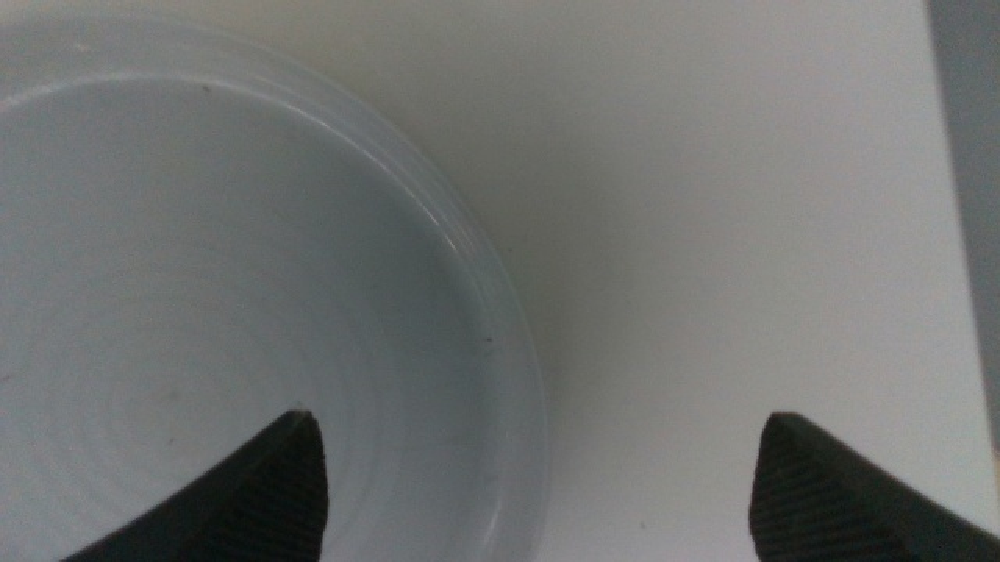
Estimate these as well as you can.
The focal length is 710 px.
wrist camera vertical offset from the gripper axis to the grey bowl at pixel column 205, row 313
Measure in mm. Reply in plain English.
Around 2 mm up, I think.
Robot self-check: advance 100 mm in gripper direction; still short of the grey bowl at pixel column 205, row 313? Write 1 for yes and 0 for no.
0
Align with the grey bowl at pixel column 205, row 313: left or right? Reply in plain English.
Left, as far as I can tell.
